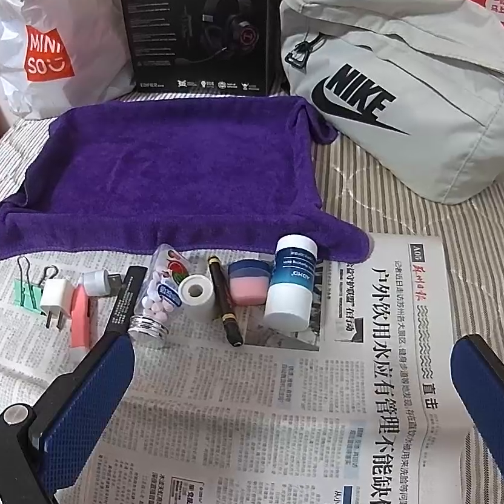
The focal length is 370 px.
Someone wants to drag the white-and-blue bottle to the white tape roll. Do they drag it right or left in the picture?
Left
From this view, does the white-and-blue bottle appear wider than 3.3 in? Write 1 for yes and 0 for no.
0
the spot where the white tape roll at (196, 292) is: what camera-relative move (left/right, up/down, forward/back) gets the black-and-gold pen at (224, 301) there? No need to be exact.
Left: 1 in / up: 0 in / forward: 0 in
